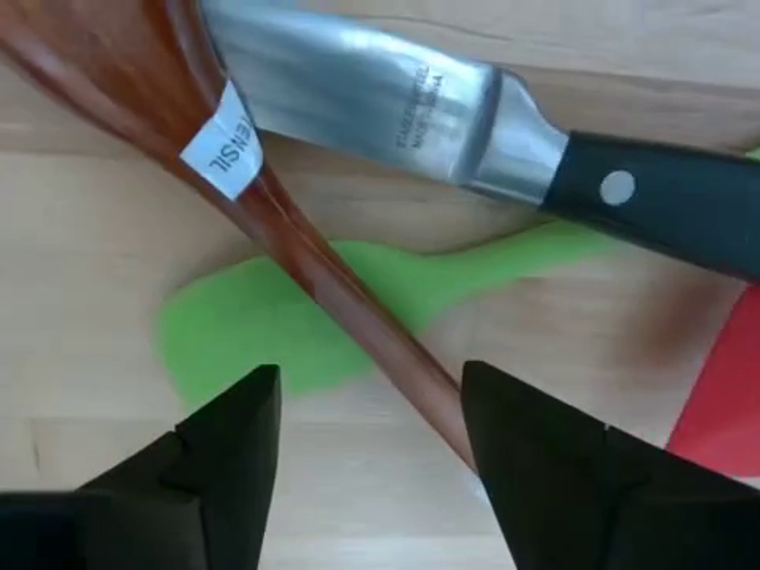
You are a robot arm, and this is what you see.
If the brown spoon at (119, 56) were slid left in the camera's view with the gripper held still, would the two get closer?
=> No.
If you scatter-plot the objects' pixel coordinates on matplotlib's default y-up axes without inverting them, which of the lime-green spoon at (239, 322) or the brown spoon at (119, 56) is plotted higher?
=> The lime-green spoon.
If I tell you to grab whichever is farther right in the image, which do you take, the lime-green spoon at (239, 322) or the brown spoon at (119, 56)?
=> The lime-green spoon.
